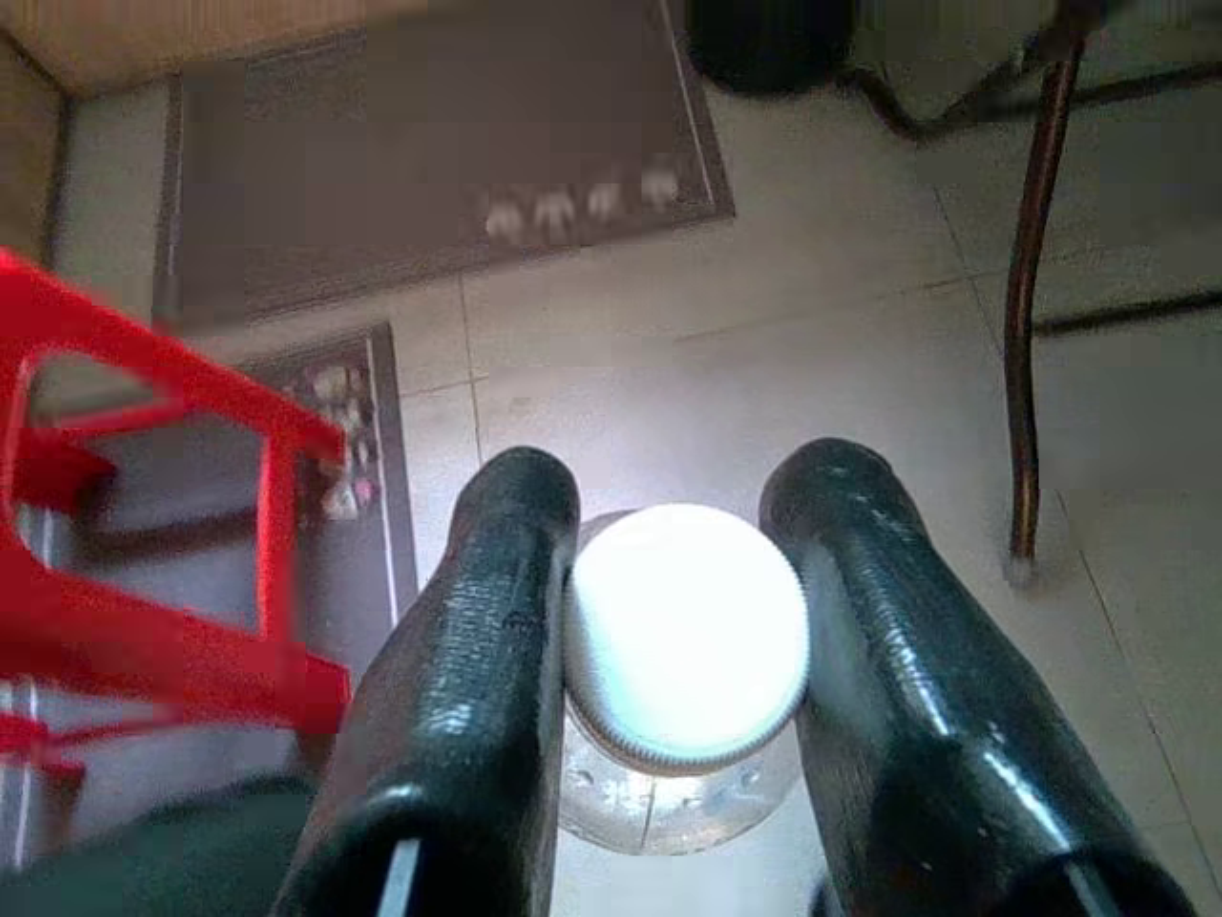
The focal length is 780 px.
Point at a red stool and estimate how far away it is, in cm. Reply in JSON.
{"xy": [243, 669], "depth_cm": 64.6}
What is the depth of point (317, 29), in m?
1.122
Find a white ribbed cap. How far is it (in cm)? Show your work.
Position in the image: (684, 616)
Opposite edges: (686, 505), (686, 772)
Apparent size = 772 - 505 = 267 px
True size ~ 2.9 cm
Distance from the camera = focal length * true size / apparent size = 780 * 2.9 / 267 = 8.5 cm
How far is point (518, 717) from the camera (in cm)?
5.6
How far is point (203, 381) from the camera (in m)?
0.709
